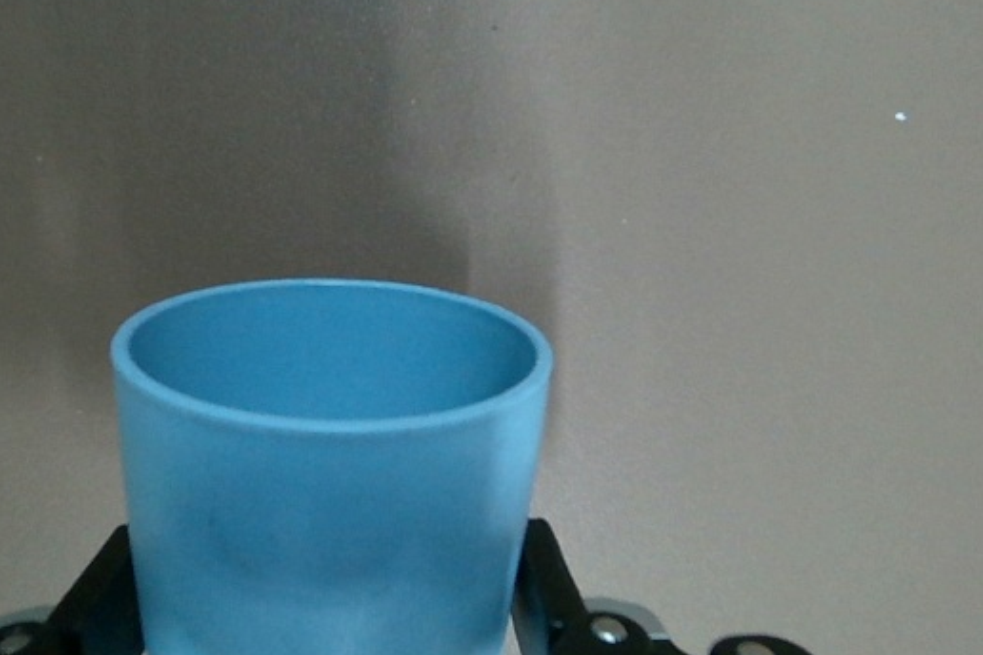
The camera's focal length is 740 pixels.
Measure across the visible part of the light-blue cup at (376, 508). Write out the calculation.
Real size ≈ 6.7 cm
Opposite edges: (128, 508), (526, 508)
Size in pixels = 526 - 128 = 398 px
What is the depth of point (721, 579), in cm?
18.7
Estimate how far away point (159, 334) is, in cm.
14.3
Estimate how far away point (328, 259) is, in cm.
17.7
